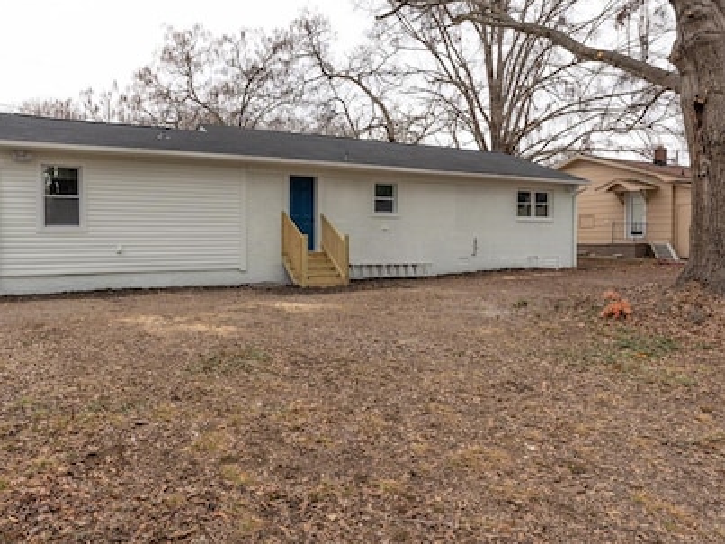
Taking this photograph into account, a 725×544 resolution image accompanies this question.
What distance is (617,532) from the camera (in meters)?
2.30

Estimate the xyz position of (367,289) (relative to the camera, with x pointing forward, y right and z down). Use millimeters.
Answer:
(10691, 91, 322)

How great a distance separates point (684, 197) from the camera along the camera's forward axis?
1850 centimetres

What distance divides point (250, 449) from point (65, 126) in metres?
9.63

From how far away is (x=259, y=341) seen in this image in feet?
18.1

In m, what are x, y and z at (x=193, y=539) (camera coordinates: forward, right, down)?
(2.17, -0.67, 1.05)

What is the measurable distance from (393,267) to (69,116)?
67.1 ft

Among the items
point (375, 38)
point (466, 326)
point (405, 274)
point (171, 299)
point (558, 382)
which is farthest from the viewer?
point (375, 38)

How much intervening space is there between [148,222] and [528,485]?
360 inches

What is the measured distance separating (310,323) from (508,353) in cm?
249

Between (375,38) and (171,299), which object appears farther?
(375,38)

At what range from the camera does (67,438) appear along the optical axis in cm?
302

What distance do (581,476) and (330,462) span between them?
1251 millimetres

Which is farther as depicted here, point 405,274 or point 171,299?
point 405,274

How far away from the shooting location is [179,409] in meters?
3.53

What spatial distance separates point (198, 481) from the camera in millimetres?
2611

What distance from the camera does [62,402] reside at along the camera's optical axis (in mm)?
3588

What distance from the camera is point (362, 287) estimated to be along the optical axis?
1106 centimetres

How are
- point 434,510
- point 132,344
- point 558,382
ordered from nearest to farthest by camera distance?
point 434,510 → point 558,382 → point 132,344

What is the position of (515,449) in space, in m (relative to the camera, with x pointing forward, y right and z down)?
(3.06, 0.83, 0.96)

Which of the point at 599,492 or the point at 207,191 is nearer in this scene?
the point at 599,492

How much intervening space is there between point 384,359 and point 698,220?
194 inches

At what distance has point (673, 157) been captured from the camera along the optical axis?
24302mm
